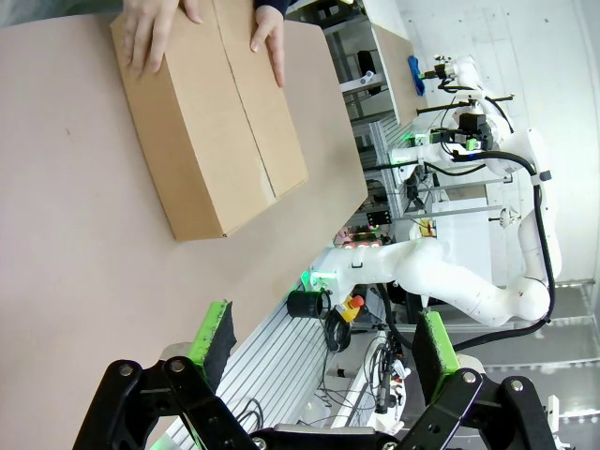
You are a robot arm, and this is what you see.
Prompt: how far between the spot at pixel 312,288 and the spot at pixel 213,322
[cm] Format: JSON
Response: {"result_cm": 92.0}

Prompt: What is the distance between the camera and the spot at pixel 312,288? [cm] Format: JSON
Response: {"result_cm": 103.1}

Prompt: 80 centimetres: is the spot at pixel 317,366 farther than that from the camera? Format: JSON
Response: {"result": true}

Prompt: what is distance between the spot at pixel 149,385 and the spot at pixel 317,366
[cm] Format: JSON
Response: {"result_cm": 104.5}

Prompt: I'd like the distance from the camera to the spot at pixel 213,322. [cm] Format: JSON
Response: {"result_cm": 12.4}

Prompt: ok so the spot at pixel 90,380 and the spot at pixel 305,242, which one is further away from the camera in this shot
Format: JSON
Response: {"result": "spot at pixel 305,242"}

